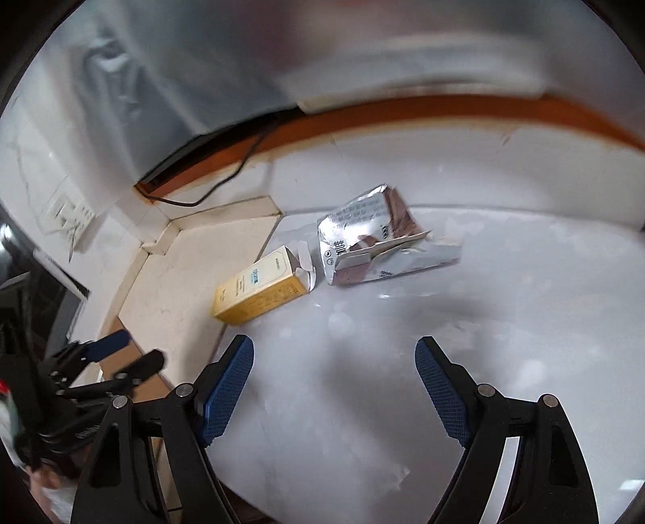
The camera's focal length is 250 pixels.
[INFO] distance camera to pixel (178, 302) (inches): 15
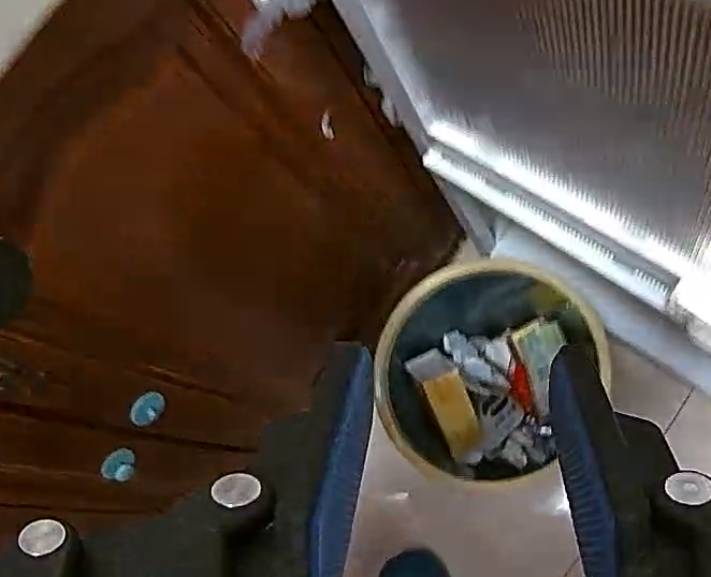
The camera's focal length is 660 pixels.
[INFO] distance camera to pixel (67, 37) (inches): 12
